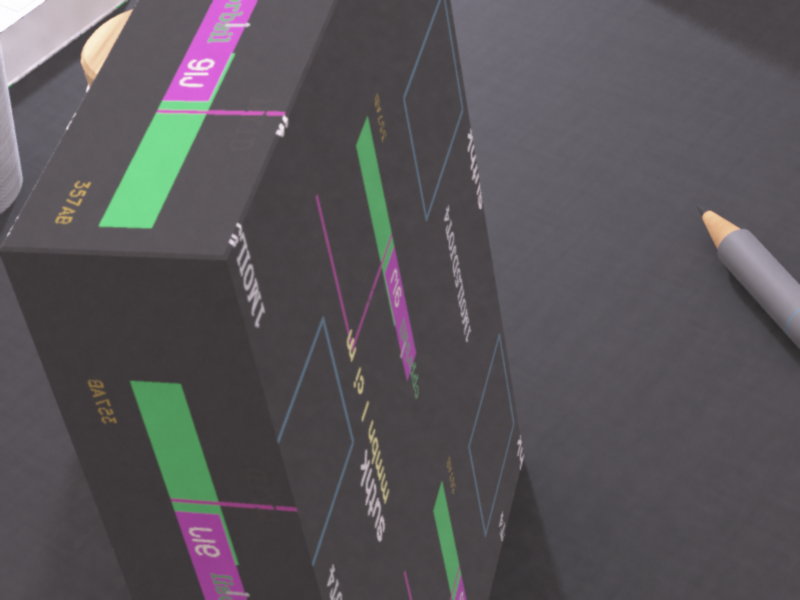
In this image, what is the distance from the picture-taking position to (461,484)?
65.6 cm

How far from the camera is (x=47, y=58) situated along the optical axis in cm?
101.2

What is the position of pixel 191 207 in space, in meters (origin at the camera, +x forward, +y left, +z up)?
(0.446, 0.048, 0.021)

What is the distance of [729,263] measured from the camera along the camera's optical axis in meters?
0.80

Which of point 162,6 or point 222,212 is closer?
point 222,212

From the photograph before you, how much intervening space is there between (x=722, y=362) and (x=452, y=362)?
7.01 inches

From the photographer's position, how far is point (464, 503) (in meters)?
0.66

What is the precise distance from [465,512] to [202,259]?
9.97 inches

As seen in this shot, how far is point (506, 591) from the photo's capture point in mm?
707

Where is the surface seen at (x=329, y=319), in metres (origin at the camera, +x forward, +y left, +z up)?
(0.506, 0.018, -0.005)

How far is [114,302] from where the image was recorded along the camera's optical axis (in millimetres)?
450

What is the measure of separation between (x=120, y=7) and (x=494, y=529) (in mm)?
446

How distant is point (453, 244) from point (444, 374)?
0.138 ft

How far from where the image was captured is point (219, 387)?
0.46m

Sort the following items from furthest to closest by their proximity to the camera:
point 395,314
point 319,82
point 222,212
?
1. point 395,314
2. point 319,82
3. point 222,212

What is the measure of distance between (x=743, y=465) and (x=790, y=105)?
0.729 ft

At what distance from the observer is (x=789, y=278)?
78.2cm

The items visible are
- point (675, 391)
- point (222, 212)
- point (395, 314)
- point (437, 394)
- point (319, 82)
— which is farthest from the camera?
point (675, 391)

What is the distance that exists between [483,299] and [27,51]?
1.357 feet

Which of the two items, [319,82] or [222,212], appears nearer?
[222,212]

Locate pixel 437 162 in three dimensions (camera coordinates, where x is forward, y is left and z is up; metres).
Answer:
(0.607, -0.012, 0.043)

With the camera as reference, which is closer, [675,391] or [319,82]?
[319,82]

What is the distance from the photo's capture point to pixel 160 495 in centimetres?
49.6
